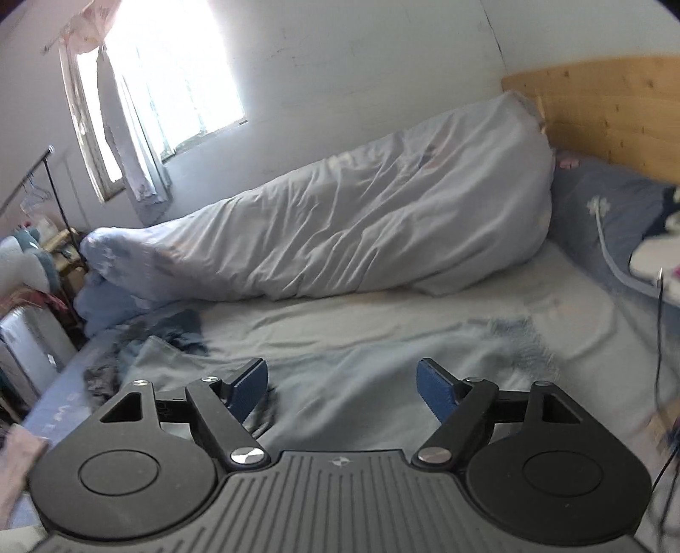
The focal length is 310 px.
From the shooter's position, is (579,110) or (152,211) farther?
(152,211)

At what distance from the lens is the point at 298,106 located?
3.710ft

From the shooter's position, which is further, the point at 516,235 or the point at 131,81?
the point at 131,81

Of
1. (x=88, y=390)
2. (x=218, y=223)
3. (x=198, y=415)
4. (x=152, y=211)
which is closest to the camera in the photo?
(x=198, y=415)

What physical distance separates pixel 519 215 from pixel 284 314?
515mm

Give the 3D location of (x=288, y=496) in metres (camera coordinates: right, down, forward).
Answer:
(-0.008, 0.035, 0.045)

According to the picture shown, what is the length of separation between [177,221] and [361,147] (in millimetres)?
648

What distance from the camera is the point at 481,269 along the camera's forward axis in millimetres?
525

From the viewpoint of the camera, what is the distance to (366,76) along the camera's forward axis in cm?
105.9

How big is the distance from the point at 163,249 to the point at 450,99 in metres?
1.185

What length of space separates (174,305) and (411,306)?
2.445ft

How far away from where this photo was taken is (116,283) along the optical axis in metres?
0.834

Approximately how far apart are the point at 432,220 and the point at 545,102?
0.767 metres

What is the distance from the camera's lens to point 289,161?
1.233 metres

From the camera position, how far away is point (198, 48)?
3.475 feet

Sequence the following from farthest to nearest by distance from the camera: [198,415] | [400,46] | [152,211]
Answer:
[152,211] > [400,46] > [198,415]

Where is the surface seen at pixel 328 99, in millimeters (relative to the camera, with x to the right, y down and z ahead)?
(-41, -752, 1112)

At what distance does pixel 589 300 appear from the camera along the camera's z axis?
0.392 meters

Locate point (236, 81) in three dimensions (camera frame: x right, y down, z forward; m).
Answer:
(-0.429, -0.872, 1.082)

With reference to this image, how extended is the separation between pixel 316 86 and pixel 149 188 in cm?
82.7

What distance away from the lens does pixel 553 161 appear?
57.9 centimetres

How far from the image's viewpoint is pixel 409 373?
333mm

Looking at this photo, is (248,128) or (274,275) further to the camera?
(248,128)
